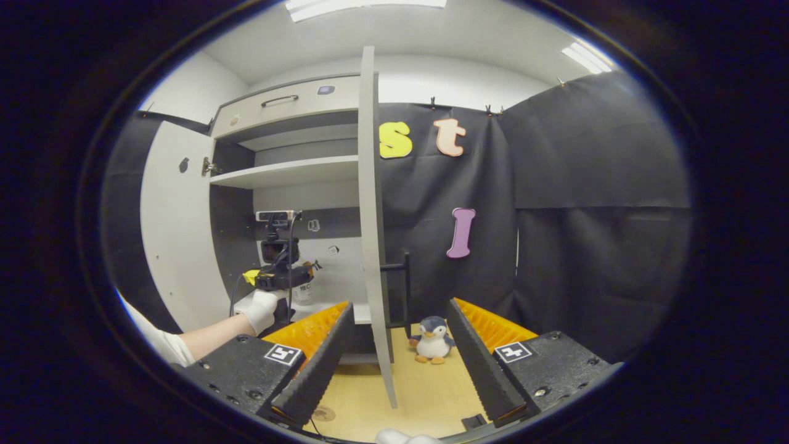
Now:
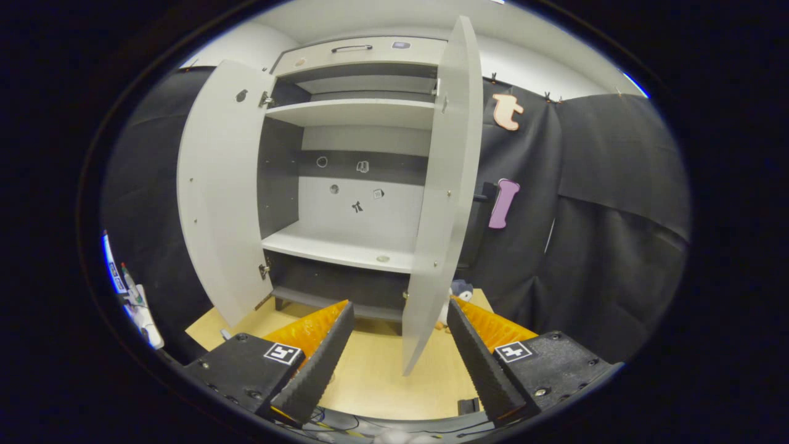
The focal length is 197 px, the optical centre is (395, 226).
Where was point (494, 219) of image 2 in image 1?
[455, 249]
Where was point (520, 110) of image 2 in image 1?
[462, 132]
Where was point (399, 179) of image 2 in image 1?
[350, 233]
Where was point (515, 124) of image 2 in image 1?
[460, 149]
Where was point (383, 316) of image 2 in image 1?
[364, 364]
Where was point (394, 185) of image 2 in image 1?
[347, 239]
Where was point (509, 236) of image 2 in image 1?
[476, 261]
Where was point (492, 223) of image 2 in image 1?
[453, 253]
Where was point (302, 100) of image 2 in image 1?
[245, 161]
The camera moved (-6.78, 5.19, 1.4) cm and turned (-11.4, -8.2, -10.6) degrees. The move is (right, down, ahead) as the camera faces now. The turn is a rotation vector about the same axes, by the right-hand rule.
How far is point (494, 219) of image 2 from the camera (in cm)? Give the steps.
Match in image 1: (455, 249)
Lens distortion: too large to triangulate
Depth by eye ≈ 94.2 cm
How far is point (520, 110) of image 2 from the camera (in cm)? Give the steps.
Match in image 1: (462, 132)
Lens distortion: too large to triangulate
Depth by eye ≈ 75.1 cm
